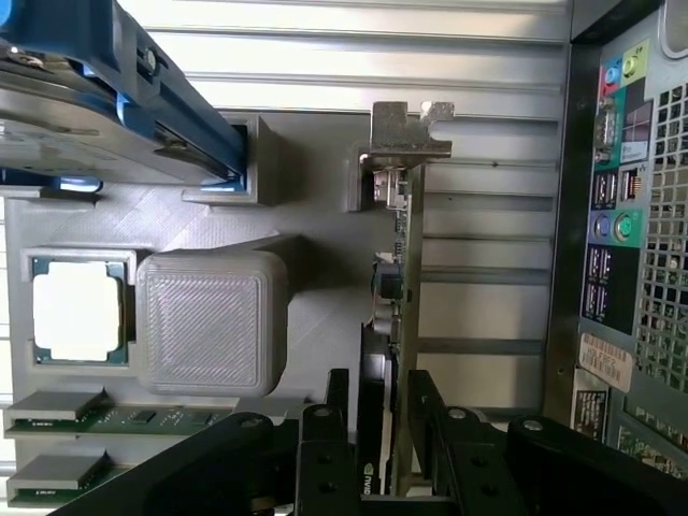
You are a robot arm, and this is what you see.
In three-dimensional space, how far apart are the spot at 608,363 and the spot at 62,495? Approx. 0.269 m
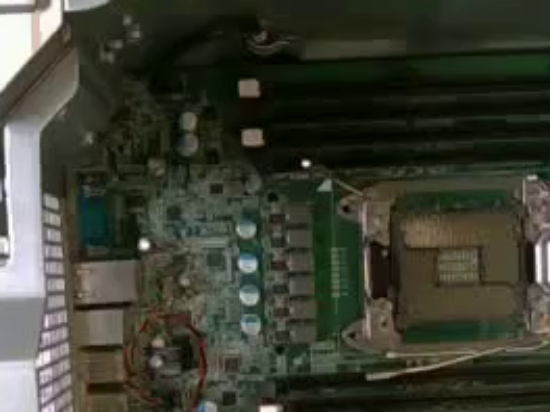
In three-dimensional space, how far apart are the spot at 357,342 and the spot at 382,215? Approx. 0.056 m
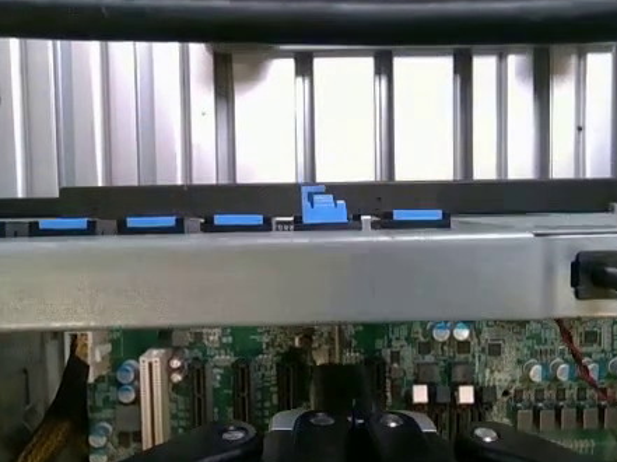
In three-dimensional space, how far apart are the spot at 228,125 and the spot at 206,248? Approx. 0.178 m
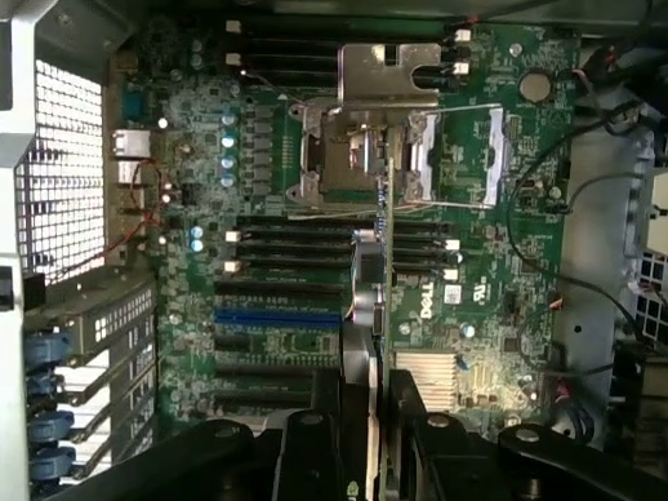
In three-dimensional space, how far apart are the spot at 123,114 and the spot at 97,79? Approx. 0.035 m
